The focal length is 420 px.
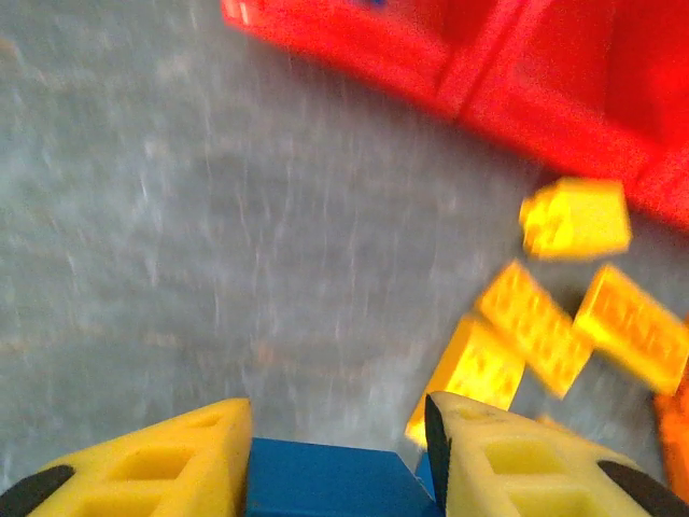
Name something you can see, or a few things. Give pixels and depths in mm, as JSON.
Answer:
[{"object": "blue brick", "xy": [323, 478], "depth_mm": 86}]

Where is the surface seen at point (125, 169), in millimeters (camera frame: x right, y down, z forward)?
(-96, -40, 188)

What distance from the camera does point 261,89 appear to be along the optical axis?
215mm

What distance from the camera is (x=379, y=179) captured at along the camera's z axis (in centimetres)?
22.1

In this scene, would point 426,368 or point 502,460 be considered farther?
point 426,368

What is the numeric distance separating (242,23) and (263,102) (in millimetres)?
37

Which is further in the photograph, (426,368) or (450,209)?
(450,209)

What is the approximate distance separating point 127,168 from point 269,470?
0.513 ft

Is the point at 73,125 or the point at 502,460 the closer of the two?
the point at 502,460

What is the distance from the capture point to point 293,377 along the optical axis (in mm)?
188

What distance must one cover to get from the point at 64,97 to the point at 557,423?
286 millimetres

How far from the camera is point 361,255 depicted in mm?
209

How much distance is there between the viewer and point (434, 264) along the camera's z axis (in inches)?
8.63

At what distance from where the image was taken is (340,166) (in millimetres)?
217

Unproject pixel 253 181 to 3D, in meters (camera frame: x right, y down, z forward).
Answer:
(-0.041, -0.037, 0.203)

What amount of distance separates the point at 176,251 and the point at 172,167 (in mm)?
40

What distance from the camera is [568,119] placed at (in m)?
0.21

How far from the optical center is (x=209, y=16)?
0.709ft
